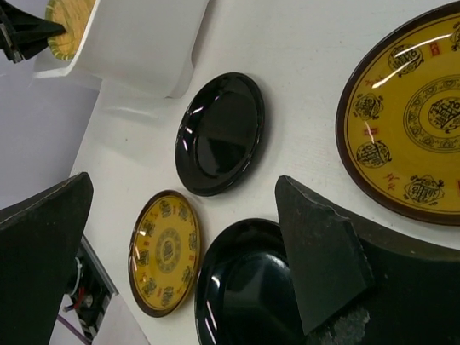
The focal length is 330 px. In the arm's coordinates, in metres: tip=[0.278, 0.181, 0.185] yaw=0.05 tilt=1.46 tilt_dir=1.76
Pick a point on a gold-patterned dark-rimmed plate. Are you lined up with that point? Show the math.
Gold-patterned dark-rimmed plate: pixel (404, 110)
Spot straight below the gripper: (365, 238)
Offset right in the image ≈ 0.052 m
Offset up in the image ≈ 0.084 m
Image right, in the arm's axes = (cos(yaw), sin(yaw)) = (cos(0.05), sin(0.05)) = (0.999, 0.050)
Image up, in the arm's axes = (-sin(yaw), cos(yaw)) = (-0.050, 0.999)
Move = offset right × image right + offset up × image up = 0.052 × (0.999, 0.050) + 0.084 × (-0.050, 0.999) = (0.048, 0.087) m
New position = tip + move = (0.278, 0.181) + (0.048, 0.087) = (0.326, 0.268) m
Length of the move = √(0.048² + 0.087²) = 0.099 m
Lined up (within 0.02 m)? 0.099 ≥ 0.02, so no
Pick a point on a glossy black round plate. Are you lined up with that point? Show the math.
Glossy black round plate: pixel (220, 131)
Spot straight below the gripper: (365, 238)
Offset right in the image ≈ -0.138 m
Offset up in the image ≈ 0.152 m
Image right, in the arm's axes = (cos(yaw), sin(yaw)) = (cos(0.05), sin(0.05)) = (0.999, 0.050)
Image up, in the arm's axes = (-sin(yaw), cos(yaw)) = (-0.050, 0.999)
Move = offset right × image right + offset up × image up = -0.138 × (0.999, 0.050) + 0.152 × (-0.050, 0.999) = (-0.145, 0.145) m
New position = tip + move = (0.278, 0.181) + (-0.145, 0.145) = (0.133, 0.326) m
Length of the move = √((-0.145)² + 0.145²) = 0.205 m
Lined up (within 0.02 m)? 0.205 ≥ 0.02, so no
